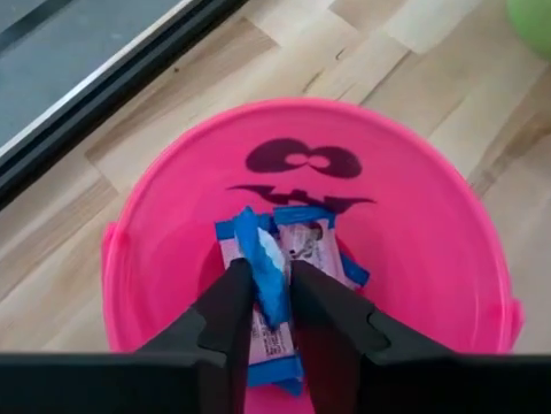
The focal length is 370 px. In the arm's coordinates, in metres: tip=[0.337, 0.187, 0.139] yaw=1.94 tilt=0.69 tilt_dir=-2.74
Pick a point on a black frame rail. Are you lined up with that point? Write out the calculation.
Black frame rail: at (63, 128)
Where the gripper would land, going straight down: (271, 275)
Gap right in the image ≈ -0.138 m
Gap up in the image ≈ 0.125 m
Image right, in the arm's axes = (cos(yaw), sin(yaw)) = (cos(1.94), sin(1.94)) = (-0.361, 0.933)
Image up, in the arm's axes = (-sin(yaw), cos(yaw)) = (-0.933, -0.361)
Move = gap right × image right + gap up × image up = -0.138 × (-0.361, 0.933) + 0.125 × (-0.933, -0.361) = (-0.067, -0.174) m
Goal = tip + move = (0.337, 0.187) + (-0.067, -0.174) = (0.270, 0.013) m
Distance to move = √((-0.067)² + (-0.174)²) = 0.186 m
Lined up (within 0.02 m)? 0.186 ≥ 0.02, so no
